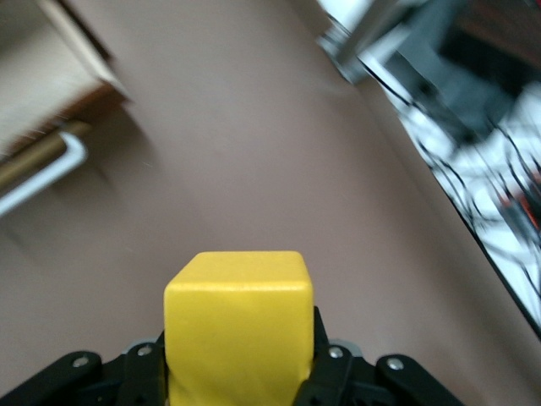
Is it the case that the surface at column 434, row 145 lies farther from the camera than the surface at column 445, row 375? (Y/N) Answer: N
